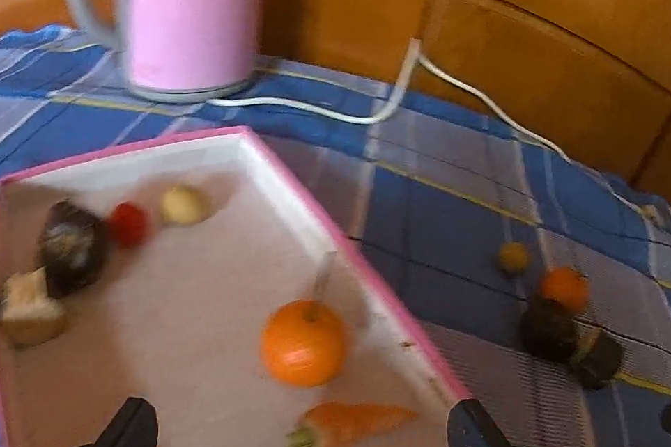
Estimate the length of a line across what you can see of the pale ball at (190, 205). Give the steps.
True size ≈ 3.3 cm
Endpoints: (159, 205), (212, 205)
Apparent size = 212 − 159 = 53 px
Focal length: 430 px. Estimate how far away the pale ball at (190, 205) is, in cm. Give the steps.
Depth = focal length × true size / apparent size = 430 × 3.3 / 53 = 26.8 cm
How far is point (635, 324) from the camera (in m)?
0.294
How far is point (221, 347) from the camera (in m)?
0.209
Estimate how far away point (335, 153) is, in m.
0.355
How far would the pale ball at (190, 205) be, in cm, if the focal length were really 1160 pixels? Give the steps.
Depth = focal length × true size / apparent size = 1160 × 3.3 / 53 = 72.2 cm
